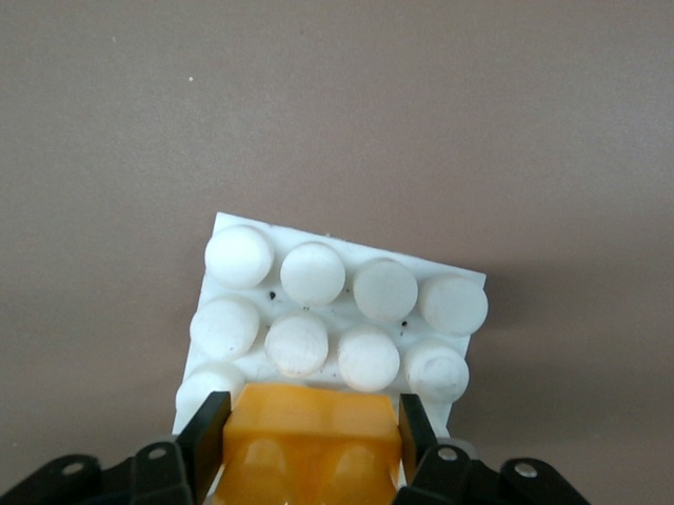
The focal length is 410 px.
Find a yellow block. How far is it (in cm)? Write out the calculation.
Location: (311, 421)
Opposite edges: (223, 443), (401, 443)
Apparent size = 401 − 223 = 178 px
Actual size ≈ 5.8 cm
Distance from the camera = focal length × actual size / apparent size = 410 × 5.8 / 178 = 13.4 cm
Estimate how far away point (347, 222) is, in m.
0.192
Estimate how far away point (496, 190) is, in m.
0.194
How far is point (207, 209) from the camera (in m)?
0.188
